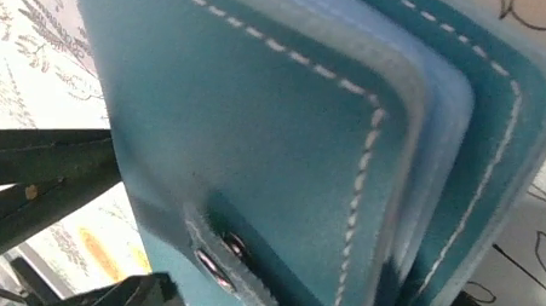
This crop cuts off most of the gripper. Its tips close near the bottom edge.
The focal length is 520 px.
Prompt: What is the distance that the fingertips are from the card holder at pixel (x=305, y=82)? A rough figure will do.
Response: Looks like 6 cm.

